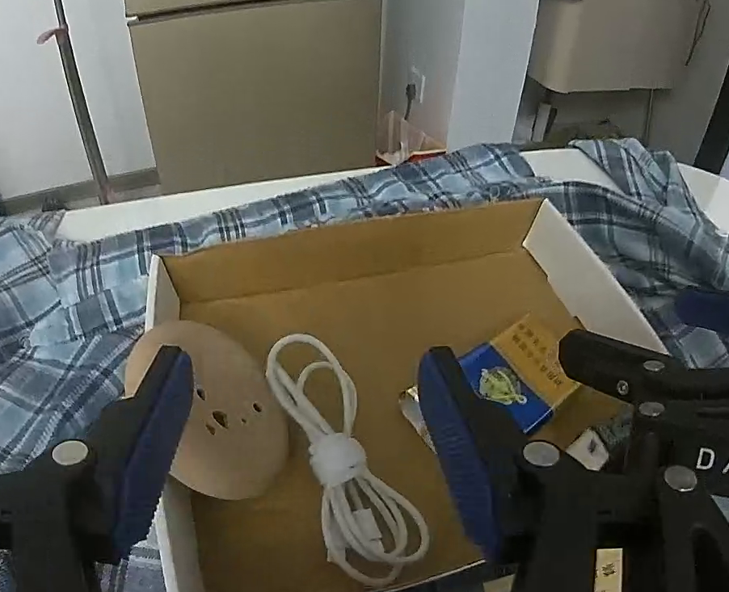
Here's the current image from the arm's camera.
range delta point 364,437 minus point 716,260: -44mm.
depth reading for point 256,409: 213mm.
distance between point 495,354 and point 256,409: 117mm.
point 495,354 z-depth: 242mm.
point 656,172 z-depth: 388mm.
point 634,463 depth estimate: 107mm.
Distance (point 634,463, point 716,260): 245mm.
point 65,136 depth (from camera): 1305mm.
